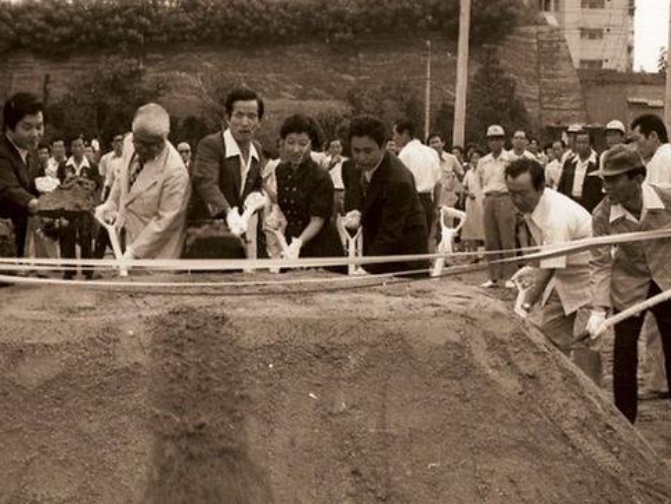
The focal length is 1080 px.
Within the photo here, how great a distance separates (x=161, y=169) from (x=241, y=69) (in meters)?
23.5

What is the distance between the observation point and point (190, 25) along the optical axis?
28162 millimetres

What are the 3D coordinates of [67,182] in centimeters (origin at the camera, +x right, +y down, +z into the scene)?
(-131, -34, 526)

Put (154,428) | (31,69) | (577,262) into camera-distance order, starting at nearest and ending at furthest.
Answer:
(154,428) < (577,262) < (31,69)

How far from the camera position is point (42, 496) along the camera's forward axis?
3.93m

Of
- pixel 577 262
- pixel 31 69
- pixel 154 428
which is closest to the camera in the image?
pixel 154 428

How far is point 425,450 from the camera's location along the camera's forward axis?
4.28 meters

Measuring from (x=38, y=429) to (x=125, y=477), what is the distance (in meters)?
0.38

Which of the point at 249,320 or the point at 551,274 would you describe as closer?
the point at 249,320

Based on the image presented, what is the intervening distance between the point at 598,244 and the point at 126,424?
227 cm

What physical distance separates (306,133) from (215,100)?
72.7 ft

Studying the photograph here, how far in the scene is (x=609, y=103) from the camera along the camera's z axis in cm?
3078

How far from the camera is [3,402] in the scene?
4094 millimetres

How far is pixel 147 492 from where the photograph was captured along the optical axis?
4.03m

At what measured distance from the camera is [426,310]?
4634mm

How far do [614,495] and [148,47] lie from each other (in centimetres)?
2552

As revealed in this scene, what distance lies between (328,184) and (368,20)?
23.2 metres

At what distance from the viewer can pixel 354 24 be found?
28.2m

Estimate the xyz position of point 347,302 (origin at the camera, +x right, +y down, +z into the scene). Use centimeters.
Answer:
(5, 22, 466)

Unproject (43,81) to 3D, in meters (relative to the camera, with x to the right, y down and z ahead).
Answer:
(-7.63, -4.47, 28.18)

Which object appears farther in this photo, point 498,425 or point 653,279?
point 653,279

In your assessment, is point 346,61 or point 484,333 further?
point 346,61

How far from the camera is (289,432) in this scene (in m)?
4.26
